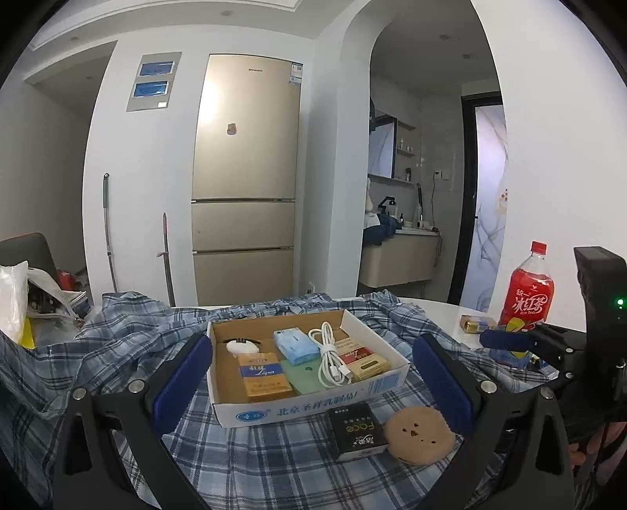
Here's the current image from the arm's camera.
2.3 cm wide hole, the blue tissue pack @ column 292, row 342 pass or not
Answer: no
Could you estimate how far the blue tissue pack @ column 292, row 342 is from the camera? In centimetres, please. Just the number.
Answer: 33.9
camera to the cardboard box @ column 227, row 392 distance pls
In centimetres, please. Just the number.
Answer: 25.5
